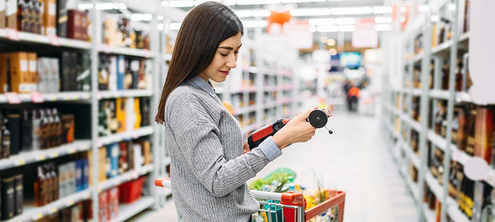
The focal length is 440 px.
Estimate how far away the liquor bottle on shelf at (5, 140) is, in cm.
270.7
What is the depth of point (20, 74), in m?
2.787
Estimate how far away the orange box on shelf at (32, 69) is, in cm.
289.5
